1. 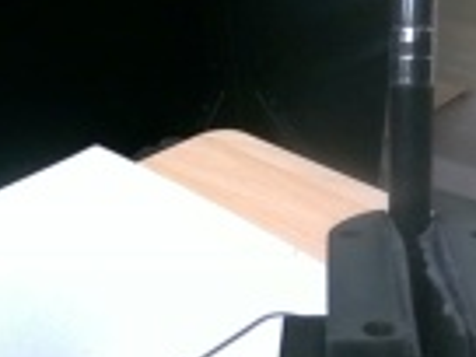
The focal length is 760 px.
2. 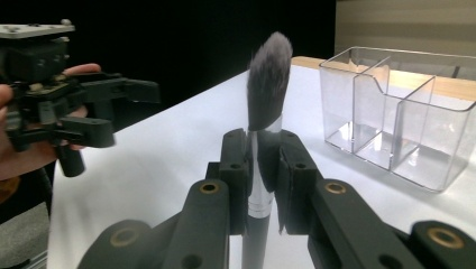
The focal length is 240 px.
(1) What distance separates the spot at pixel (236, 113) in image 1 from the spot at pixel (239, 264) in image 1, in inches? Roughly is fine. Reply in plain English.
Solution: Straight line: 29 in.
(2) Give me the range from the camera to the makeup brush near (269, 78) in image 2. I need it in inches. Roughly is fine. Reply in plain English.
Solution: Maybe 3 in.
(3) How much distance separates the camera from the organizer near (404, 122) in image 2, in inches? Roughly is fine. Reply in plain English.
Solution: I'd say 8 in.
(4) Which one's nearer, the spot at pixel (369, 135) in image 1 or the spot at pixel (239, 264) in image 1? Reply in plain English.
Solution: The spot at pixel (239, 264) in image 1, it seems.
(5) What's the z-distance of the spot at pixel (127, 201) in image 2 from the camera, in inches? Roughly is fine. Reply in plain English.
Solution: Maybe 12 in.
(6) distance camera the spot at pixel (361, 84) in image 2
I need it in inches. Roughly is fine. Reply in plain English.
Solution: Estimated at 9 in.
